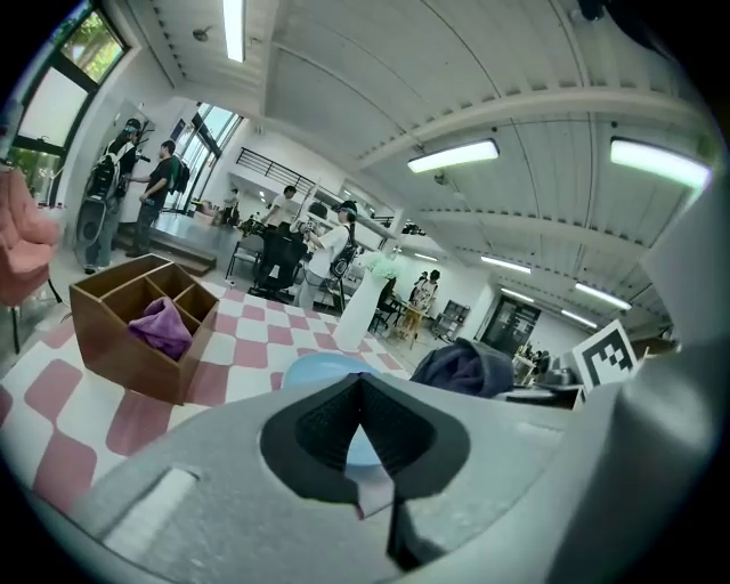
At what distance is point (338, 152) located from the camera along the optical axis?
8.690ft

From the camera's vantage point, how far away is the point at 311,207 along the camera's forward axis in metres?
2.509

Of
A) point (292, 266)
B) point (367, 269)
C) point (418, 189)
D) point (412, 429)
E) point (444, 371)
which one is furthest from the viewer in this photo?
point (418, 189)

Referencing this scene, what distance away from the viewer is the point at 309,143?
2.395 m

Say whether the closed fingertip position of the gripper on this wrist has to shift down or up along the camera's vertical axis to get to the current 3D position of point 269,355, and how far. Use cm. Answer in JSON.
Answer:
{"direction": "down", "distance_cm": 8.2}

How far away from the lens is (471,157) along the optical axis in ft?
4.292

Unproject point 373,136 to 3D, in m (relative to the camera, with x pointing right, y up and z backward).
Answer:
(0.194, 2.271, -2.053)

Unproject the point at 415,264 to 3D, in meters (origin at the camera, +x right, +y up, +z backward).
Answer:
(1.735, 0.799, -5.237)

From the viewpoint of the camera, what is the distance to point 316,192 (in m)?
2.405

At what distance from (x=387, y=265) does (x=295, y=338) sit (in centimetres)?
30.8

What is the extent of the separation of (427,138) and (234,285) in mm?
3158

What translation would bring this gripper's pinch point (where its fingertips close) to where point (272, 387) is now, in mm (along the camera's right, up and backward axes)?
(-156, -111, -139)

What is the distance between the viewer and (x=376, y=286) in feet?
1.602

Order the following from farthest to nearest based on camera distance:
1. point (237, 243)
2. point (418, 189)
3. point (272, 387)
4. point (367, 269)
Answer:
point (418, 189) → point (237, 243) → point (367, 269) → point (272, 387)

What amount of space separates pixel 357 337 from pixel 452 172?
2811mm

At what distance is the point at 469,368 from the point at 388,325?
12.265 ft

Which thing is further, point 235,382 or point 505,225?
point 505,225

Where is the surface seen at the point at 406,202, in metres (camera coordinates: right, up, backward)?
(1.053, 1.989, -3.622)

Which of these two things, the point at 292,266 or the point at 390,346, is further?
the point at 390,346

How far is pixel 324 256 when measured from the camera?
161.2cm

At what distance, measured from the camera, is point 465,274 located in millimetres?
4811

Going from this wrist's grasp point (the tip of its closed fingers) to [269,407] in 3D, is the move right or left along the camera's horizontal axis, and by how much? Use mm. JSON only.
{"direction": "left", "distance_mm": 48}

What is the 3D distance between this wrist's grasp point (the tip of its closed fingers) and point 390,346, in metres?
2.968

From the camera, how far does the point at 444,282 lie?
16.526ft

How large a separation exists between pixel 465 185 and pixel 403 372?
9.663ft

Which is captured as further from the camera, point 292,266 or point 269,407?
point 292,266

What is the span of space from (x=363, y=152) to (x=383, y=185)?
0.888 metres
